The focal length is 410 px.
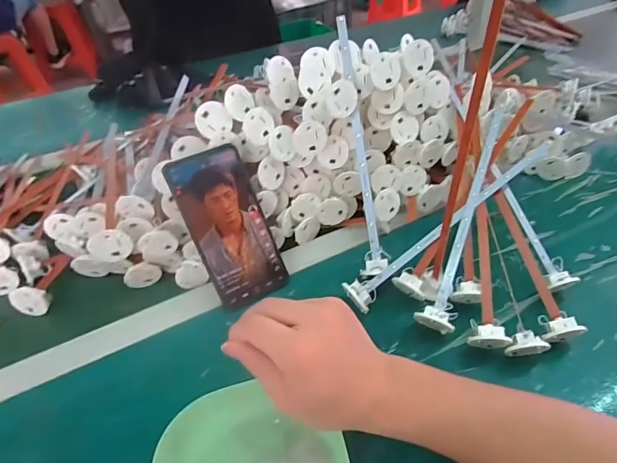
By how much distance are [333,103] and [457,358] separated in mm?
287

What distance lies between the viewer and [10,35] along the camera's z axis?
2.225 m

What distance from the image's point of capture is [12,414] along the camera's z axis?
1.238 ft

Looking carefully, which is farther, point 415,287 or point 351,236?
point 351,236

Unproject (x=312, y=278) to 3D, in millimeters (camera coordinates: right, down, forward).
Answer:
(6, 53, 463)

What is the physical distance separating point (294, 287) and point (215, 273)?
8.6 cm

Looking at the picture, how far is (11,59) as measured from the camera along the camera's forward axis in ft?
7.640

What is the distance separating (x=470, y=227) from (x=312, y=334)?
0.792 ft

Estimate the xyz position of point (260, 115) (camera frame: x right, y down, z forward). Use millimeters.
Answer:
(-50, -124, 440)

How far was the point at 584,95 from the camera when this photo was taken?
24.59 inches

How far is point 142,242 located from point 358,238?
24.4 centimetres

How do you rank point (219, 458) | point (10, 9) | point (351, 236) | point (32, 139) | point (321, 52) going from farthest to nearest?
point (10, 9)
point (32, 139)
point (351, 236)
point (321, 52)
point (219, 458)

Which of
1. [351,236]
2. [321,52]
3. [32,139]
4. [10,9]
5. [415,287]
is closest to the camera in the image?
[415,287]

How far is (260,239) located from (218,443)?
0.199 m

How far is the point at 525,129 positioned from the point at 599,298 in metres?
0.283

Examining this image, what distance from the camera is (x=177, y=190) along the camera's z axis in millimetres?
416

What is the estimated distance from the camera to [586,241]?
469mm

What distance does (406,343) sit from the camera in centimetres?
39.5

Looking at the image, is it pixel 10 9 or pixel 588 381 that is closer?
pixel 588 381

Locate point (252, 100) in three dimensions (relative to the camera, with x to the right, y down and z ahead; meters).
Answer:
(-0.062, -0.147, 0.462)

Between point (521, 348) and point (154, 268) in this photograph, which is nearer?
point (521, 348)

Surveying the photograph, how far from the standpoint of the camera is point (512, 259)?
1.503ft

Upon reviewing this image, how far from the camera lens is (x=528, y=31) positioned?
0.920 meters
